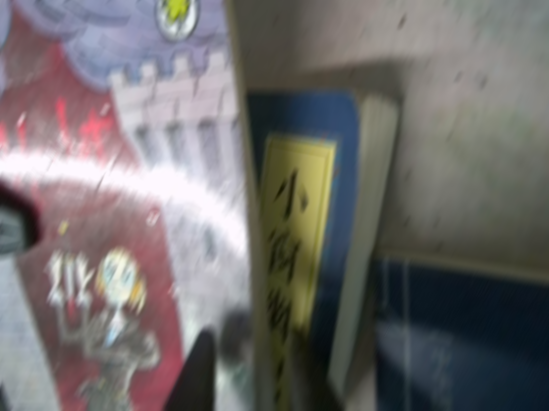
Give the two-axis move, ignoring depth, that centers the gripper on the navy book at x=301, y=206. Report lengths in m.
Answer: right: 0.019 metres, up: 0.028 metres
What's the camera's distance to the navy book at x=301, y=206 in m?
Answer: 0.103 metres
